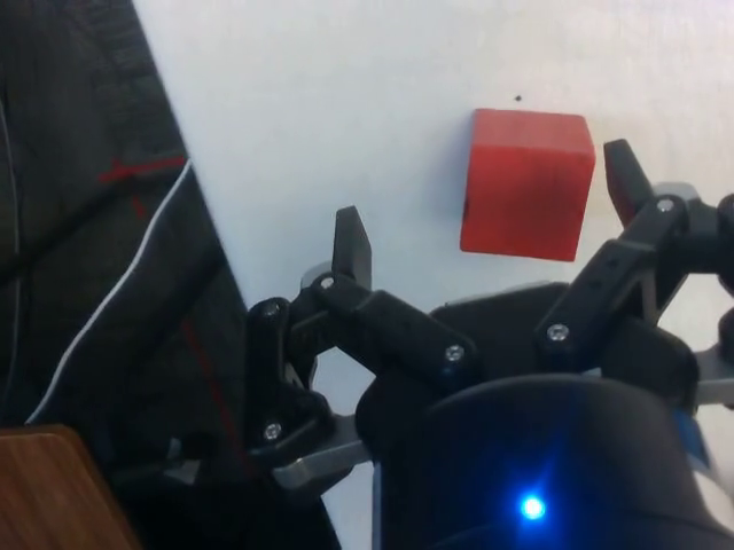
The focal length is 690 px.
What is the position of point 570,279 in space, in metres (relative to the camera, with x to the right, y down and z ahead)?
(0.102, -0.004, 0.355)

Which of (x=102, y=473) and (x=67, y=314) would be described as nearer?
(x=102, y=473)

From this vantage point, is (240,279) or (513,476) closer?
(513,476)

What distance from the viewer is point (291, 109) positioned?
336mm

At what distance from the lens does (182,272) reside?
4.492ft

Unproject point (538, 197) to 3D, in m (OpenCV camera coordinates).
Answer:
(0.069, -0.036, 0.284)

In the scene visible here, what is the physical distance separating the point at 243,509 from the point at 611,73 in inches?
59.62

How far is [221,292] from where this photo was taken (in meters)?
1.380

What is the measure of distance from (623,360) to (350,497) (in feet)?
1.175

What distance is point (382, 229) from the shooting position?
359mm

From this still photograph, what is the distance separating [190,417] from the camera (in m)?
1.564

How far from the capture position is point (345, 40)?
0.316 meters

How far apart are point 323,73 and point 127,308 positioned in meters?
1.222

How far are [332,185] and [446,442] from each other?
0.250 meters

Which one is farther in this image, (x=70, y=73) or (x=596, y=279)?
(x=70, y=73)

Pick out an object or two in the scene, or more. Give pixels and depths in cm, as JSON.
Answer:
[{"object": "red block", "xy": [528, 185], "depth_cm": 28.2}]

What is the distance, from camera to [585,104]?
0.312m

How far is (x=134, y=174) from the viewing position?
128.8cm
